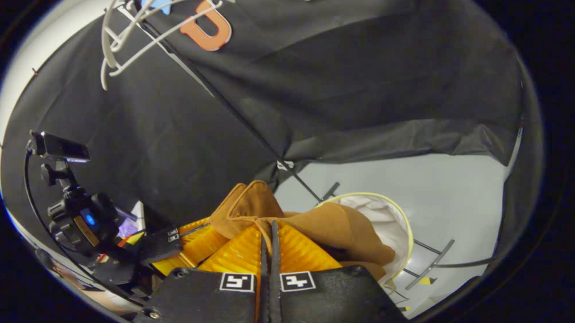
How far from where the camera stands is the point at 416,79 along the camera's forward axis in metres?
0.569

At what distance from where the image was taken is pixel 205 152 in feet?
3.403

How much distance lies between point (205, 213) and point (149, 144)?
0.758m

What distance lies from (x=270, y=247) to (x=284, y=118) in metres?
0.992

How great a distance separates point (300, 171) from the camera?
129.5 cm

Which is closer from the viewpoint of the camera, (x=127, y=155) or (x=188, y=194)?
(x=127, y=155)

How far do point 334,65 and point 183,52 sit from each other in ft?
2.556

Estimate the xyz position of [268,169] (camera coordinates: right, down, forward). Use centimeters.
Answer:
(-12.9, 6.4, 126.5)

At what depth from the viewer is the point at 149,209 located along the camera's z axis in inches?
40.87

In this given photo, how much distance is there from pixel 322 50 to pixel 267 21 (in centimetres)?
26.2

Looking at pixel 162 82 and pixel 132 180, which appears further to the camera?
pixel 132 180

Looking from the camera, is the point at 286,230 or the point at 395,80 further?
the point at 395,80

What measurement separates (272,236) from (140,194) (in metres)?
1.355

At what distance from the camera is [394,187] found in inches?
33.17

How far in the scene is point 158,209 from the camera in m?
1.103

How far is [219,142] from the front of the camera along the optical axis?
1037 mm

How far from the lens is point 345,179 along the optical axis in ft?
3.461

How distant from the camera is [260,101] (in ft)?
3.099

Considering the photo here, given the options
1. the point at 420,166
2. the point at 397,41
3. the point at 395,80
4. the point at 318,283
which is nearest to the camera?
the point at 318,283

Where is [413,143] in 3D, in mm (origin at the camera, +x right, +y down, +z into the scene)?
(696, -95, 847)

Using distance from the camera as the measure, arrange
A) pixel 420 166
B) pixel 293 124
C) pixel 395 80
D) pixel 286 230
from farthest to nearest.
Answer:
pixel 293 124 → pixel 420 166 → pixel 395 80 → pixel 286 230

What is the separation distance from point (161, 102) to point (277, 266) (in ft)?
3.403

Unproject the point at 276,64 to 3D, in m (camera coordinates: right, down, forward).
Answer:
(-0.039, -0.486, 0.721)
